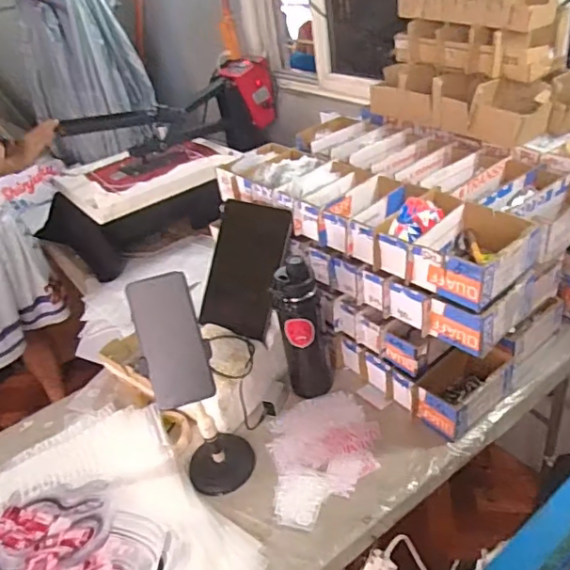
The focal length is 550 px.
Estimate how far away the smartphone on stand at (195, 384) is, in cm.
77.6
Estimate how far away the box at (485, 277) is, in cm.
82.8
